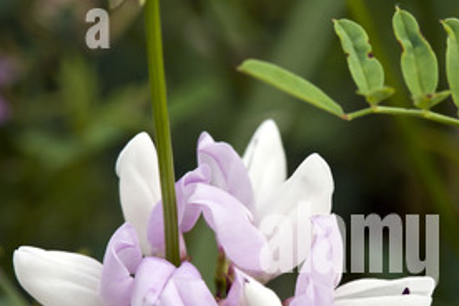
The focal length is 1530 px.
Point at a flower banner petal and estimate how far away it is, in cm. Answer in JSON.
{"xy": [296, 213], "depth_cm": 12.7}
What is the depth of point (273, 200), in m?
0.130
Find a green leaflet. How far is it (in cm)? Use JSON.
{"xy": [291, 85], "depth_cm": 12.3}
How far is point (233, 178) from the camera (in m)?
0.126
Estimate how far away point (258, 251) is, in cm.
12.4
